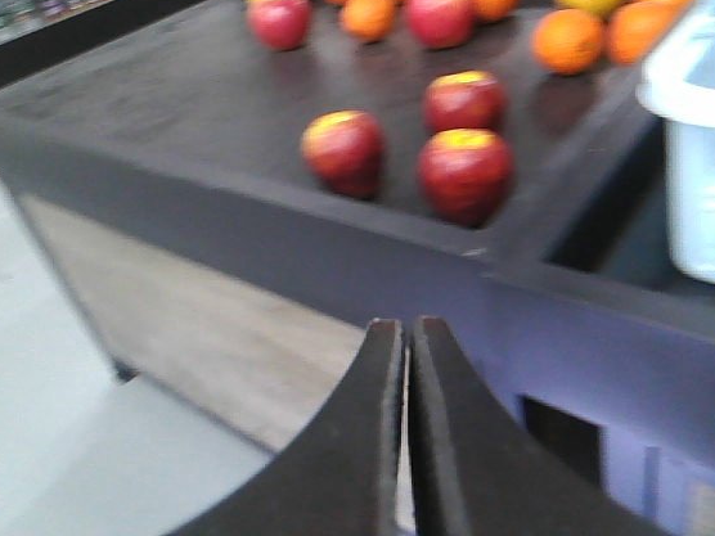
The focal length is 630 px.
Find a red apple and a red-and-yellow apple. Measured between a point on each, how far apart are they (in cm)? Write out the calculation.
Red apple: at (466, 163), depth ≈ 49.8 cm
Red-and-yellow apple: at (466, 99), depth ≈ 59.6 cm
Offset across the image ≈ 6.8 cm
Depth offset = 59.6 − 49.8 = 9.8 cm
Distance = √(offset across the image² + depth offset²) = √(6.8² + 9.8²) = 11.9 cm
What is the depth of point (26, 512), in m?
1.230
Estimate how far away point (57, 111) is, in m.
1.006
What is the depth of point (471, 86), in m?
0.600
